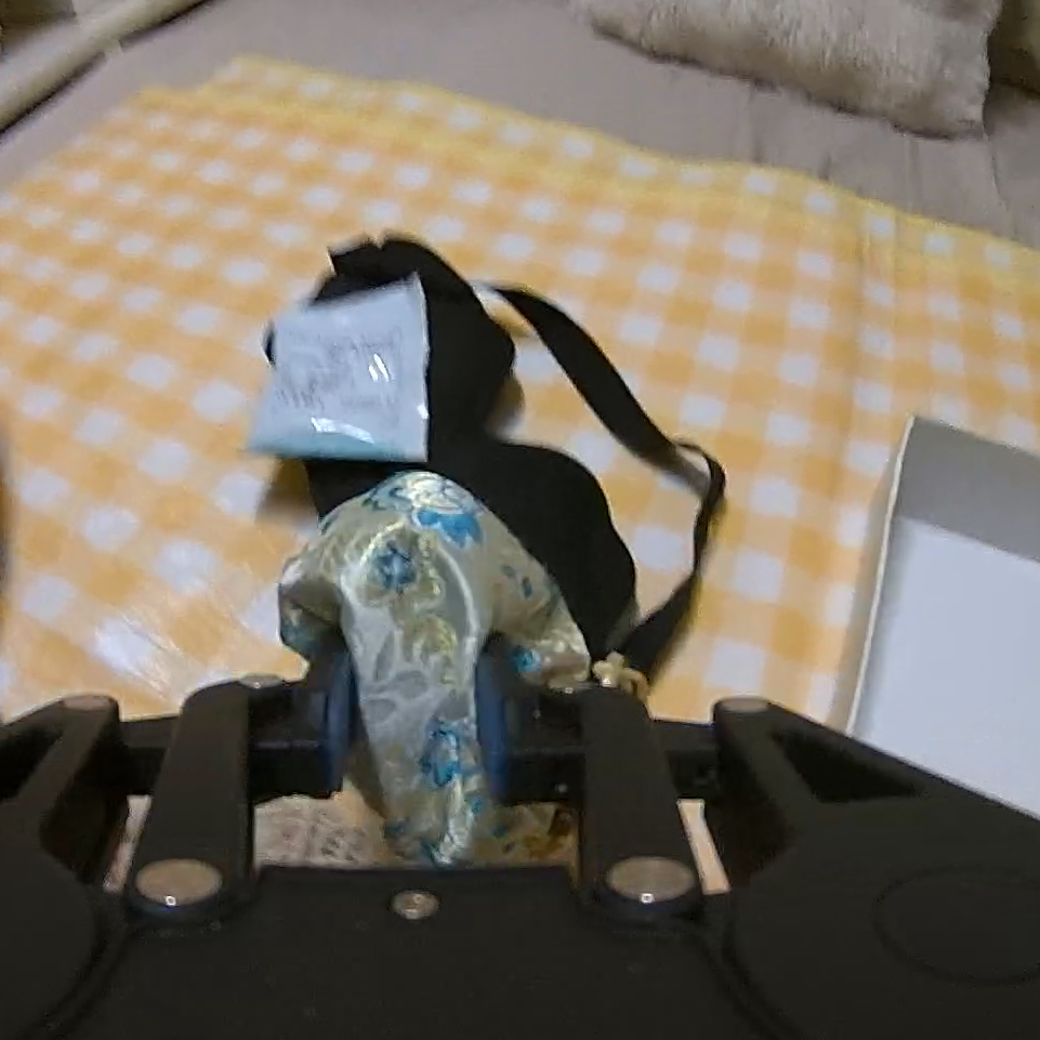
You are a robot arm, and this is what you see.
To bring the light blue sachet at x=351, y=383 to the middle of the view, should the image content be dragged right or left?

Right.

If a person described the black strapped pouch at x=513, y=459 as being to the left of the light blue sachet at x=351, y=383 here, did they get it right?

No.

